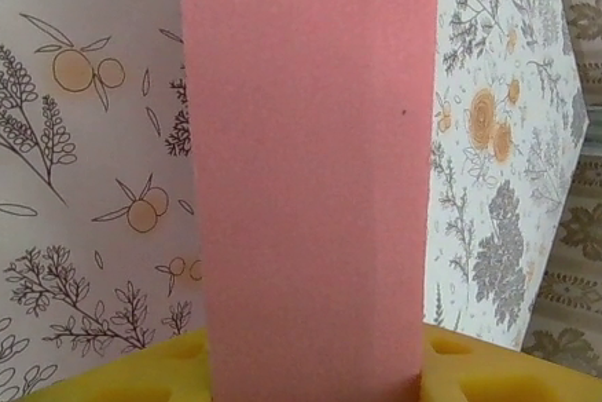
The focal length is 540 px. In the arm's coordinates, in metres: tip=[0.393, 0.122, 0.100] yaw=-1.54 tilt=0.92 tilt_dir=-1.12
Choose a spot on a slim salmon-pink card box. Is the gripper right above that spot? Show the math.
Slim salmon-pink card box: pixel (307, 88)
Spot straight below the gripper: (76, 253)
Gap right in the image ≈ -0.023 m, after correcting for the viewing angle (in raw pixels, the point is right of the landing spot)
Gap up in the image ≈ 0.045 m
Image right, in the arm's axes = (cos(yaw), sin(yaw)) = (cos(-1.54), sin(-1.54)) = (0.031, -1.000)
Image up, in the arm's axes = (-sin(yaw), cos(yaw)) = (1.000, 0.031)
Move = gap right · image right + gap up · image up = -0.023 · (0.031, -1.000) + 0.045 · (1.000, 0.031) = (0.044, 0.024) m
Target = tip + move = (0.393, 0.122) + (0.044, 0.024) = (0.437, 0.146) m
Length of the move = √(0.044² + 0.024²) = 0.050 m
Lined up (within 0.02 m)? 0.050 ≥ 0.02, so no
